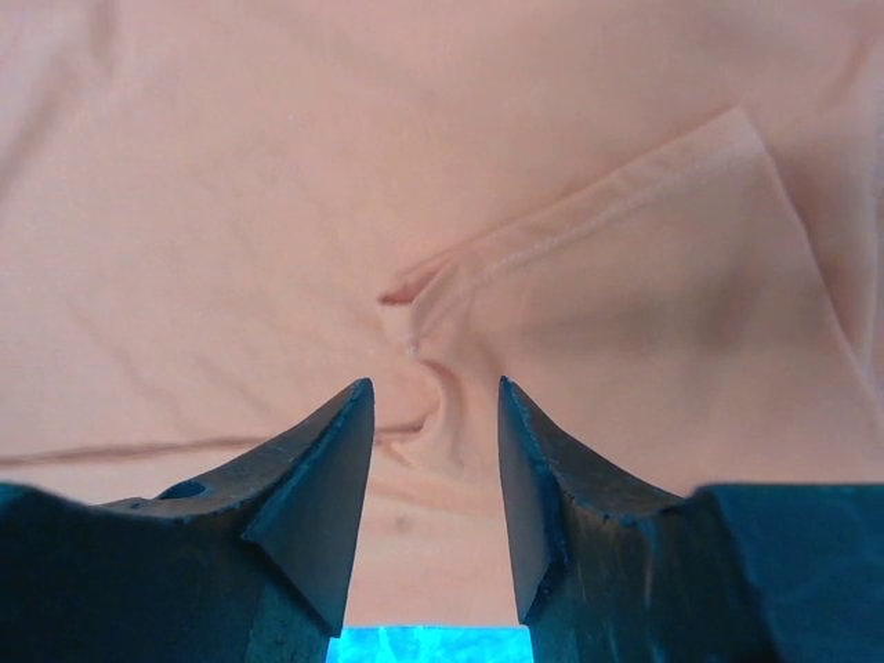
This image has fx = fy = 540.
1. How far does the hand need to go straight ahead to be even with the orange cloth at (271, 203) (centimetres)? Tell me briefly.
10 cm ahead.
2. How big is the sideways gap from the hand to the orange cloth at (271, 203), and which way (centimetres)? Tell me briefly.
Probably 7 cm to the left.
